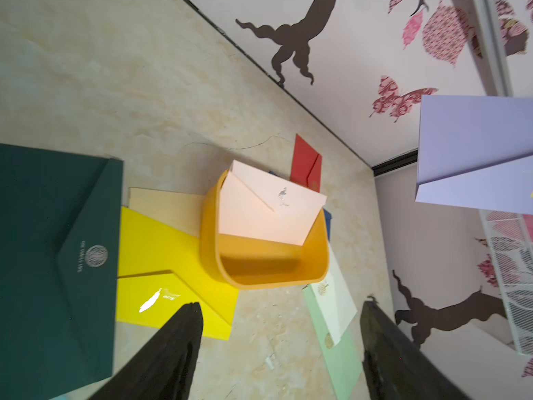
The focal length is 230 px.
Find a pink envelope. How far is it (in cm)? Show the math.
Position in the image: (268, 208)
Endpoints: (256, 238), (280, 177)
Size in the image = √((280 - 256)² + (238 - 177)²) = 66 px
True size ≈ 10.9 cm
Depth = focal length · true size / size in the image = 230 · 10.9 / 66 = 38.0 cm
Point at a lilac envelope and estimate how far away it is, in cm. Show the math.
Position in the image: (507, 152)
Endpoints: (508, 211), (513, 98)
Size in the image = √((513 - 508)² + (211 - 98)²) = 113 px
True size ≈ 10.5 cm
Depth = focal length · true size / size in the image = 230 · 10.5 / 113 = 21.4 cm
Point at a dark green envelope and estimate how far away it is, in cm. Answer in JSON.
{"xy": [31, 335], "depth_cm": 20.4}
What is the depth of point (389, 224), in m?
0.883
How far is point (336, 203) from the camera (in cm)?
64.9
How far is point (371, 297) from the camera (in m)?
0.636
